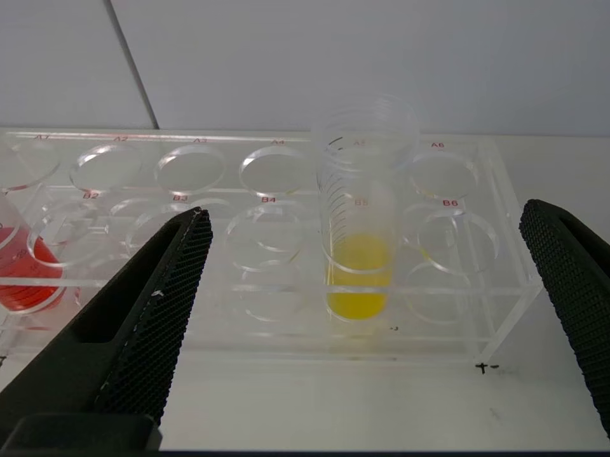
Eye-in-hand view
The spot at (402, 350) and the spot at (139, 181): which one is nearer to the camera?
the spot at (402, 350)

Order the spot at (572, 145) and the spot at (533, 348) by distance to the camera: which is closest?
the spot at (533, 348)

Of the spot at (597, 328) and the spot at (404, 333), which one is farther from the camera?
the spot at (404, 333)

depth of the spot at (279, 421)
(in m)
roughly 0.182 metres

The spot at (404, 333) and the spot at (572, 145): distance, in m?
roughly 0.209 metres

